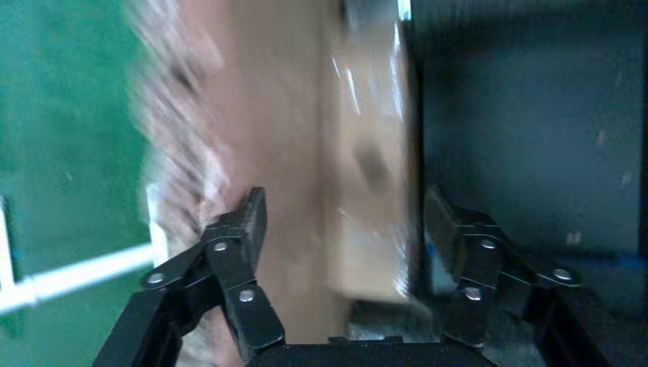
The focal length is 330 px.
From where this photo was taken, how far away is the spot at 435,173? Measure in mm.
The spot at 435,173 sits about 247 mm away.
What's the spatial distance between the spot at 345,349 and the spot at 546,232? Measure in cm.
That's roughly 21.3 cm.
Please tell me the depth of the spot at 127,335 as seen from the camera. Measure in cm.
Close to 8.1 cm.
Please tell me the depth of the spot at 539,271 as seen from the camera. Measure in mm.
Depth: 102 mm.
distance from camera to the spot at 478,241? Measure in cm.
Somewhere near 11.7 cm.
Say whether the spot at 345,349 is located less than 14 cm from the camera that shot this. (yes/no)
Yes
